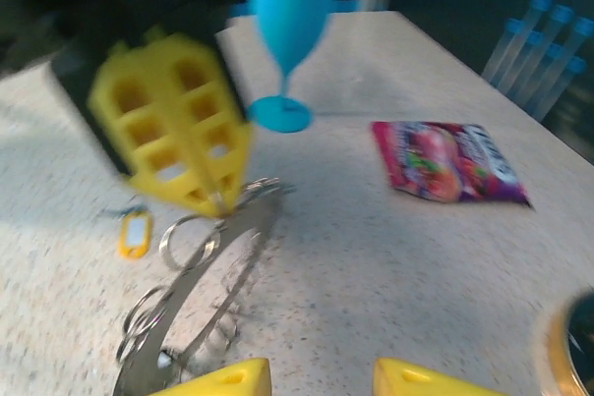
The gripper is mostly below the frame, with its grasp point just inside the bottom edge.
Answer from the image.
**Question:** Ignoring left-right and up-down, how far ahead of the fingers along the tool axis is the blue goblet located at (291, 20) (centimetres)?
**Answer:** 33.2 cm along the approach axis.

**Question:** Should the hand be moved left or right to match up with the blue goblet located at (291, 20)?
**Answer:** I'm going with left.

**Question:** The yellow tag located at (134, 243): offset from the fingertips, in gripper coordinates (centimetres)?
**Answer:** Move the gripper 15.2 cm left, 7.4 cm down and 21.1 cm forward.

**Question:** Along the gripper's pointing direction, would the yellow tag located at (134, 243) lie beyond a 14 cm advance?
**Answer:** Yes

